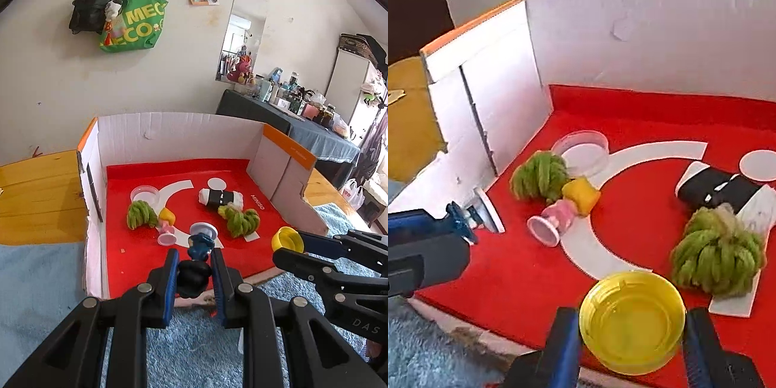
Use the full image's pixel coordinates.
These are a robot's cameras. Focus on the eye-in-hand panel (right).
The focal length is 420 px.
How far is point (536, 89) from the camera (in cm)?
33.0
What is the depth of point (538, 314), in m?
0.204
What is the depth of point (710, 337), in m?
0.103
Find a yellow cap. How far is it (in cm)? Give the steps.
Pixel: (633, 322)
Endpoints: (632, 270), (632, 376)
Apparent size = 376 - 270 = 106 px
True size ~ 3.1 cm
Distance from the camera = focal length * true size / apparent size = 420 * 3.1 / 106 = 12.3 cm
